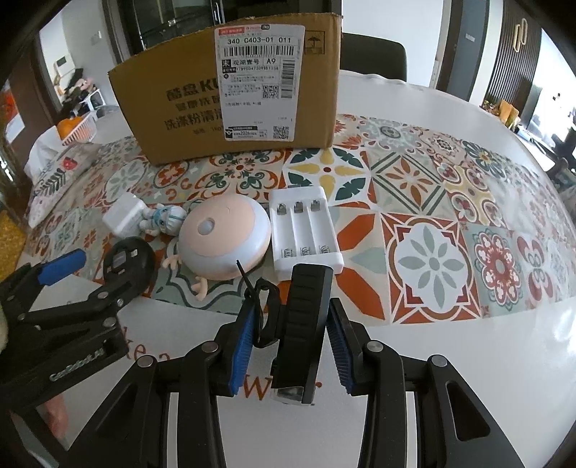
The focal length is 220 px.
<question>Work out how far the spot at pixel x=397, y=94 is from the camera's viewpoint. [cm]</question>
<answer>34.8 centimeters</answer>
<question>Seen from the camera, which is farther off, the spot at pixel x=238, y=62 or the spot at pixel x=269, y=161?</question>
<answer>the spot at pixel x=269, y=161</answer>
<question>depth from camera for the spot at pixel x=147, y=139
[cm]</question>
<answer>19.8 centimeters</answer>
